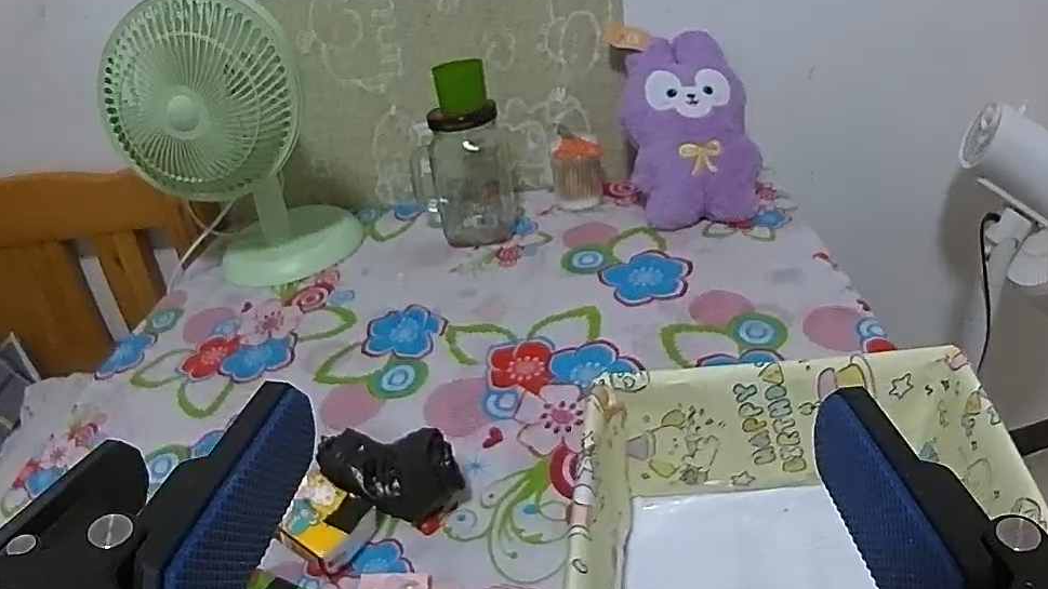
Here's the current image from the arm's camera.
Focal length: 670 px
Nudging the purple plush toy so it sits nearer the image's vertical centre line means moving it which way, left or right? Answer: left
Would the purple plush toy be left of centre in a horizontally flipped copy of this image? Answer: yes
